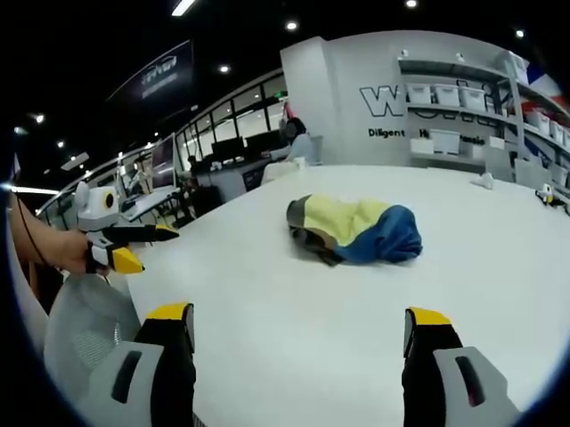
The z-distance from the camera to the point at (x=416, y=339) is 6cm.
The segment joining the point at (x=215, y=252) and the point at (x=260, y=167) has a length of 216cm.
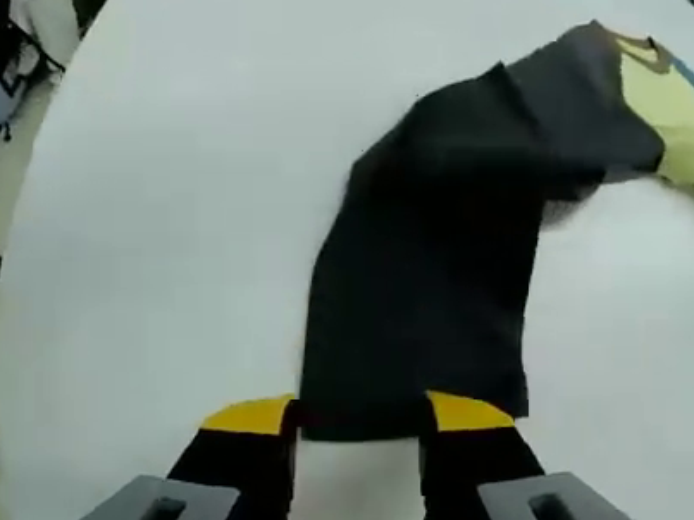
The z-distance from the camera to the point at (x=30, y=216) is 16cm.
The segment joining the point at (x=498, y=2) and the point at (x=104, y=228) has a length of 38cm.
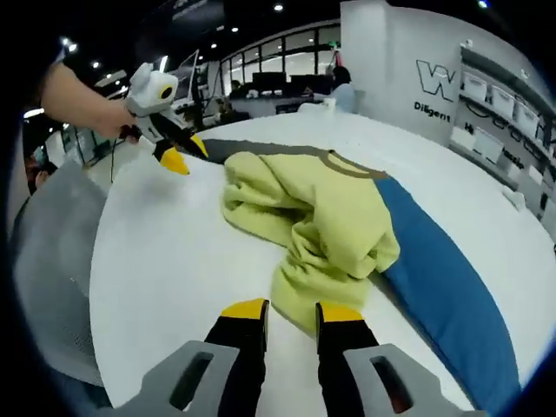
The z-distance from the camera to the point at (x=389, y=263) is 15cm.
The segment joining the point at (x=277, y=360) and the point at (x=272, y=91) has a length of 318cm.
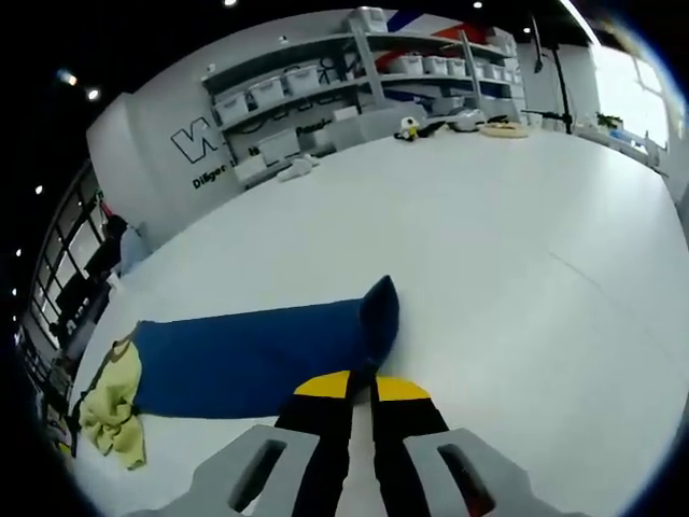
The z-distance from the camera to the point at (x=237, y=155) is 202cm.
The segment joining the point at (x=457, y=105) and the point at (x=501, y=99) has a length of 88cm.
